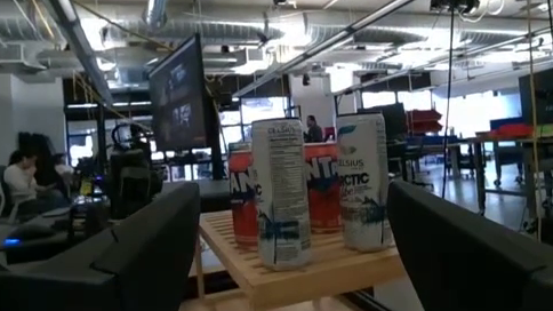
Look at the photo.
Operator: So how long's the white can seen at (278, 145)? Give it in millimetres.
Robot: Approximately 153 millimetres
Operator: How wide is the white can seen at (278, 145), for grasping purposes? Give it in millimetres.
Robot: Approximately 51 millimetres
